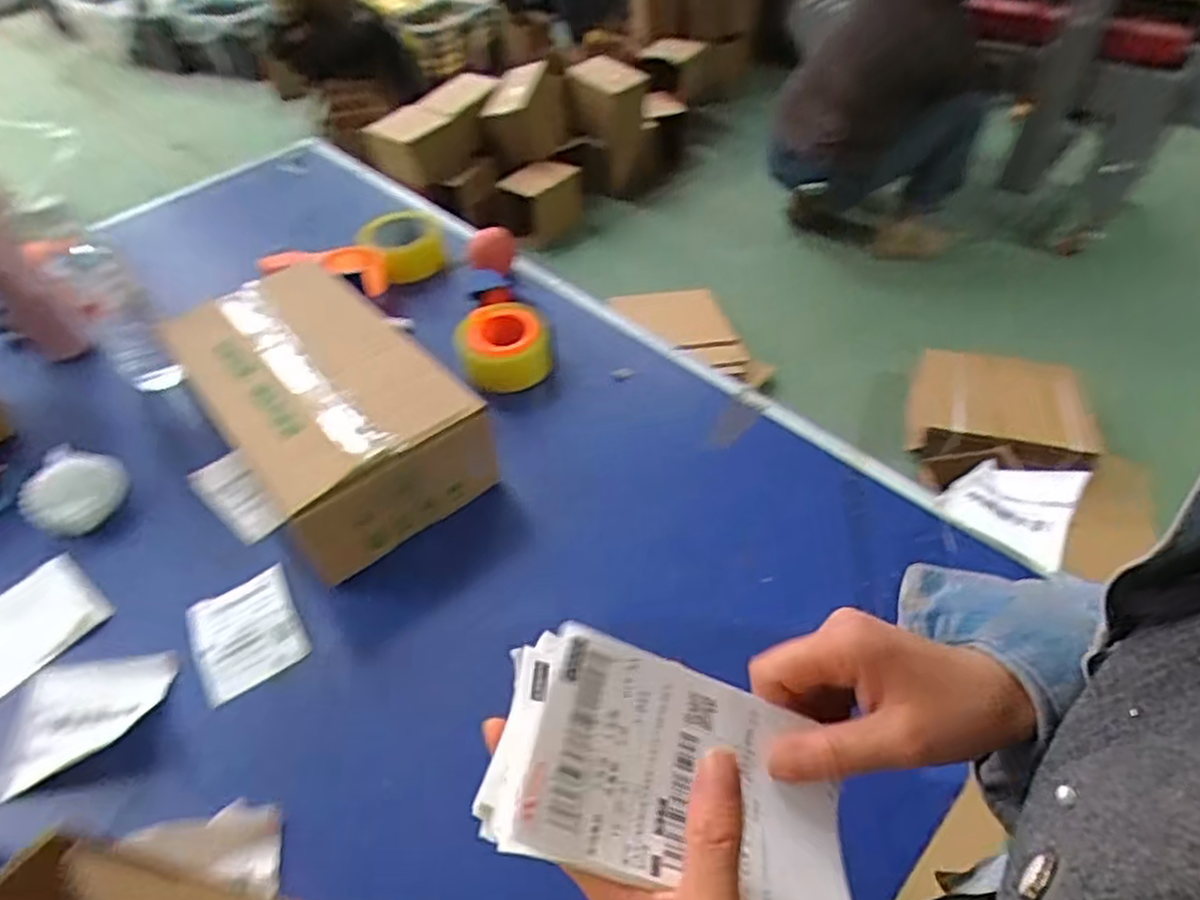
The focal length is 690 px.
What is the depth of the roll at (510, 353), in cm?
80.9
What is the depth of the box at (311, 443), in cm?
71.0
